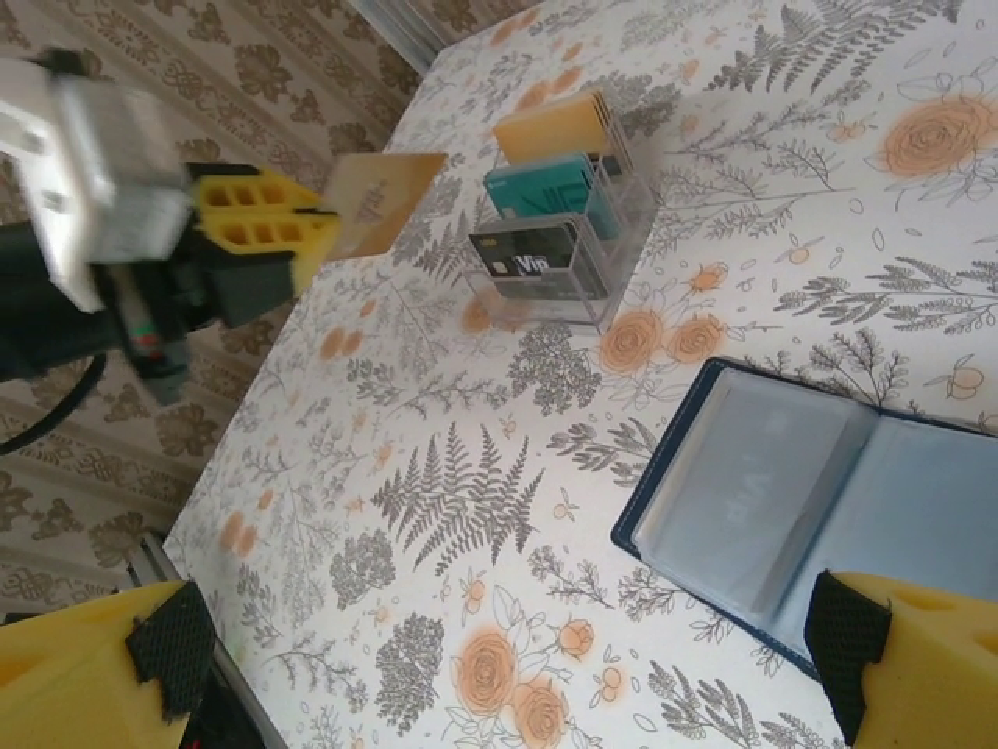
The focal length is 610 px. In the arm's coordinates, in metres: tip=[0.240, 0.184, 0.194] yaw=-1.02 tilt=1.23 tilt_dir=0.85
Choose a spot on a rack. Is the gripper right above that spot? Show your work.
Rack: at (608, 258)
Spot straight below the gripper: (856, 735)
Offset right in the picture ≈ -0.043 m
Offset up in the picture ≈ 0.248 m
Picture right, in the arm's axes = (cos(yaw), sin(yaw)) = (cos(-1.02), sin(-1.02)) = (0.523, -0.852)
Picture up, in the arm's axes = (-sin(yaw), cos(yaw)) = (0.852, 0.523)
Move = offset right · picture right + offset up · picture up = -0.043 · (0.523, -0.852) + 0.248 · (0.852, 0.523) = (0.189, 0.166) m
Target = tip + move = (0.240, 0.184) + (0.189, 0.166) = (0.429, 0.350) m
Length of the move = √(0.189² + 0.166²) = 0.252 m
Lined up (within 0.02 m)? 0.252 ≥ 0.02, so no
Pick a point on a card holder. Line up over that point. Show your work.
Card holder: at (827, 515)
Spot straight below the gripper: (856, 735)
Offset right in the picture ≈ 0.017 m, after correcting for the viewing angle (in raw pixels, the point is left of the landing spot)
Offset up in the picture ≈ 0.070 m
Picture right, in the arm's axes = (cos(yaw), sin(yaw)) = (cos(-1.02), sin(-1.02)) = (0.523, -0.852)
Picture up, in the arm's axes = (-sin(yaw), cos(yaw)) = (0.852, 0.523)
Move = offset right · picture right + offset up · picture up = 0.017 · (0.523, -0.852) + 0.070 · (0.852, 0.523) = (0.069, 0.022) m
Target = tip + move = (0.240, 0.184) + (0.069, 0.022) = (0.309, 0.206) m
Length of the move = √(0.069² + 0.022²) = 0.072 m
Lined up before the move (within 0.02 m)? 0.072 ≥ 0.02, so no
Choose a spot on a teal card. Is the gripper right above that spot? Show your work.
Teal card: at (538, 191)
Spot straight below the gripper: (856, 735)
Offset right in the picture ≈ -0.065 m
Offset up in the picture ≈ 0.298 m
Picture right, in the arm's axes = (cos(yaw), sin(yaw)) = (cos(-1.02), sin(-1.02)) = (0.523, -0.852)
Picture up, in the arm's axes = (-sin(yaw), cos(yaw)) = (0.852, 0.523)
Move = offset right · picture right + offset up · picture up = -0.065 · (0.523, -0.852) + 0.298 · (0.852, 0.523) = (0.220, 0.211) m
Target = tip + move = (0.240, 0.184) + (0.220, 0.211) = (0.460, 0.395) m
Length of the move = √(0.220² + 0.211²) = 0.305 m
Lined up (within 0.02 m)? 0.305 ≥ 0.02, so no
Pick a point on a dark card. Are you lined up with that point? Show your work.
Dark card: at (527, 258)
Spot straight below the gripper: (856, 735)
Offset right in the picture ≈ -0.090 m
Offset up in the picture ≈ 0.270 m
Picture right, in the arm's axes = (cos(yaw), sin(yaw)) = (cos(-1.02), sin(-1.02)) = (0.523, -0.852)
Picture up, in the arm's axes = (-sin(yaw), cos(yaw)) = (0.852, 0.523)
Move = offset right · picture right + offset up · picture up = -0.090 · (0.523, -0.852) + 0.270 · (0.852, 0.523) = (0.183, 0.218) m
Target = tip + move = (0.240, 0.184) + (0.183, 0.218) = (0.423, 0.402) m
Length of the move = √(0.183² + 0.218²) = 0.285 m
Lined up (within 0.02 m)? 0.285 ≥ 0.02, so no
